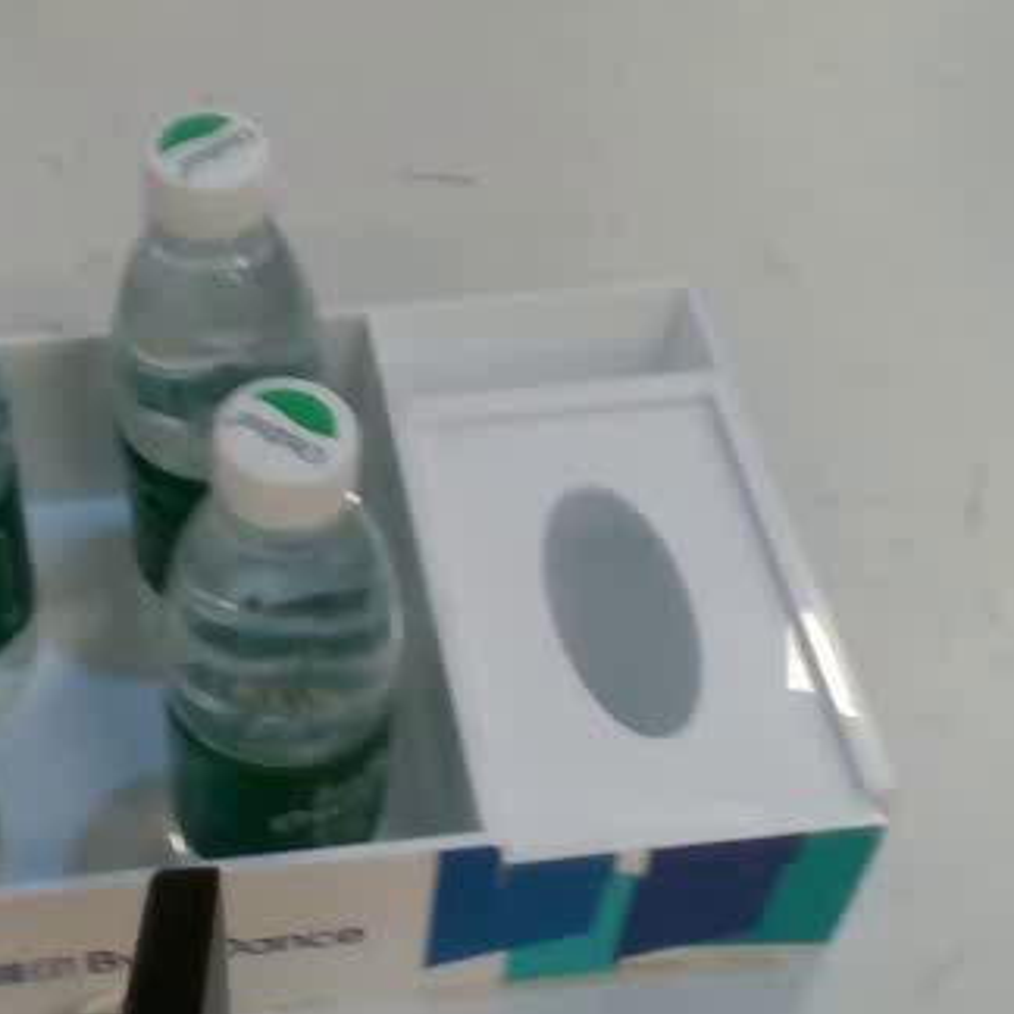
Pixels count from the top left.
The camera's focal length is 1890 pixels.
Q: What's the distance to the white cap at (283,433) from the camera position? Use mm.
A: 412
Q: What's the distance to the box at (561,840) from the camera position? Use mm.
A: 482
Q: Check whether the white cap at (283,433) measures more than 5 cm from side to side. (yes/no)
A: no
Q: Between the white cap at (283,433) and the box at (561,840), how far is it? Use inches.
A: 5.5
